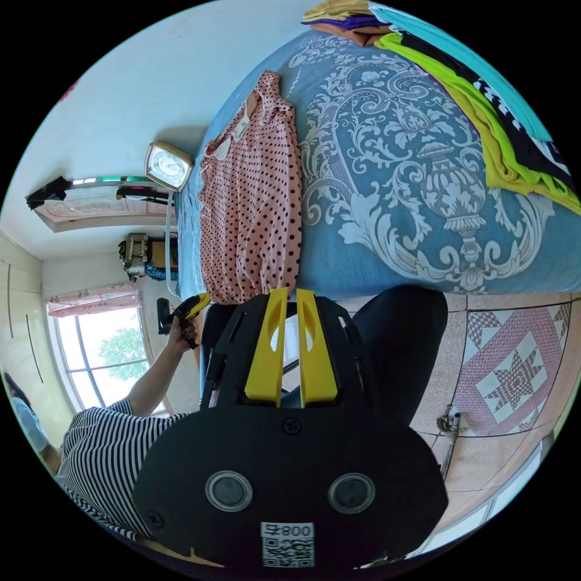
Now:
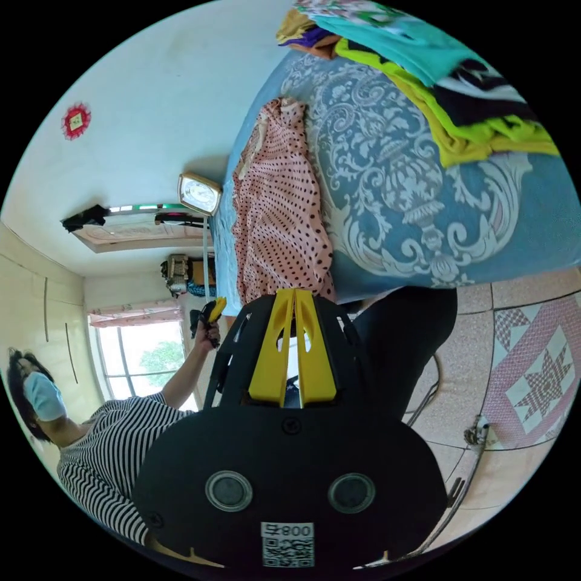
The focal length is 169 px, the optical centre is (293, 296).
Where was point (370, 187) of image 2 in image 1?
[406, 181]
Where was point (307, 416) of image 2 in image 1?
on the gripper
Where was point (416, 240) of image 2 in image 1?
[455, 249]
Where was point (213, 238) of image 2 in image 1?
[178, 216]
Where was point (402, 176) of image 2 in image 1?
[446, 180]
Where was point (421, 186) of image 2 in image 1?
[465, 197]
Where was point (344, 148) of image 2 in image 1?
[373, 132]
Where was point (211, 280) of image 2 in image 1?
[172, 263]
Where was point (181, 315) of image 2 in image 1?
[139, 301]
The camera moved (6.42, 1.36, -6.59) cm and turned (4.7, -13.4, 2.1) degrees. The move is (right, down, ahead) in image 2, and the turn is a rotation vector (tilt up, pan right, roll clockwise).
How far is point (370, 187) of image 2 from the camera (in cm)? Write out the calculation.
Match in image 1: (406, 181)
Lens distortion: too large to triangulate
Depth ≈ 19.6 cm
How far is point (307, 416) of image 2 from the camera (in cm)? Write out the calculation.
Match in image 1: it moves with the camera, so can't triangulate
Depth ≈ 4.7 cm
